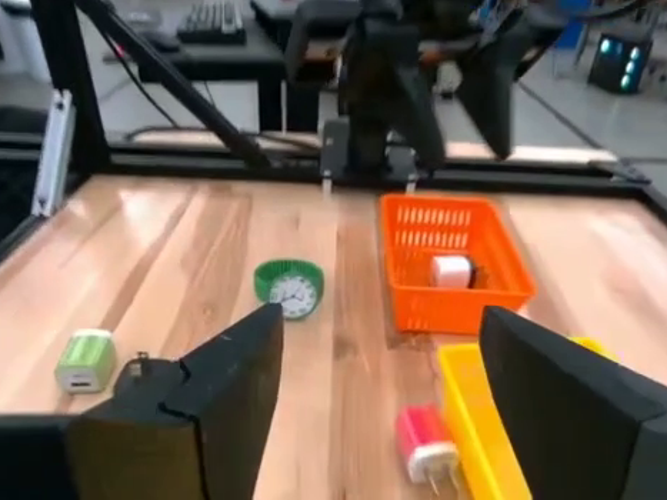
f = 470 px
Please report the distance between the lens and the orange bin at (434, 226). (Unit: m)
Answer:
Somewhere near 0.489m.
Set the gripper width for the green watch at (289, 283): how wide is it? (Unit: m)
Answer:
Looks like 0.058m.
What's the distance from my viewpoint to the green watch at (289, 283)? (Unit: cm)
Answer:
Depth: 38.7cm.
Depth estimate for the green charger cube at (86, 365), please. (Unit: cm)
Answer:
Somewhere near 31.2cm.
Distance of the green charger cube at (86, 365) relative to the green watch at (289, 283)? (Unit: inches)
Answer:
Approximately 6.2in.
